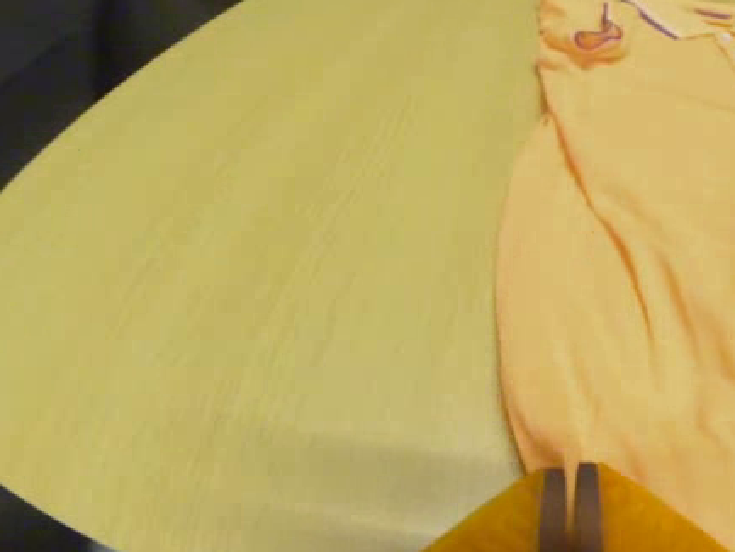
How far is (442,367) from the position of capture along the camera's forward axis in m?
0.205

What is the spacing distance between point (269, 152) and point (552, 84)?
19.8 cm

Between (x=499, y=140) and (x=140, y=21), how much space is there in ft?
3.361

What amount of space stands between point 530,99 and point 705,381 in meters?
0.249

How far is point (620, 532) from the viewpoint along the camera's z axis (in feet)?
0.329

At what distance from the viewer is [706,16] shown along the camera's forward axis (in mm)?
421

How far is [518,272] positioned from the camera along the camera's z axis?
230mm

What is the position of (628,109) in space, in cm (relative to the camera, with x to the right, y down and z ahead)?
(16.6, -12.6, 31.0)

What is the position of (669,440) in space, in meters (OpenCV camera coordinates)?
(0.101, 0.070, 0.163)

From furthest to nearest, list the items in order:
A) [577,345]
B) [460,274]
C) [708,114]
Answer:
1. [708,114]
2. [460,274]
3. [577,345]

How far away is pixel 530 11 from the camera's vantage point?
0.478 metres

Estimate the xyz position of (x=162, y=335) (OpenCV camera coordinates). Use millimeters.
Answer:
(-99, 32, 242)

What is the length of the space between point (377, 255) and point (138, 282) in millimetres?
130

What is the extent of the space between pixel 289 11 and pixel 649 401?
60.6cm

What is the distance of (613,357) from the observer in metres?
0.192

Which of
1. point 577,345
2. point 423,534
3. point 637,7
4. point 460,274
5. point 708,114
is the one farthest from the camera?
point 637,7

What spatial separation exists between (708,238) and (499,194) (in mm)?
110

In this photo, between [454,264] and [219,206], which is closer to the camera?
[454,264]

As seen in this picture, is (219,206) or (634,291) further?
(219,206)

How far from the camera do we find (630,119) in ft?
0.991

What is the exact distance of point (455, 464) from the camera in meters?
0.177

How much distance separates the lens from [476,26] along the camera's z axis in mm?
459

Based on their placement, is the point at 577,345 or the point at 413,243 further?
the point at 413,243
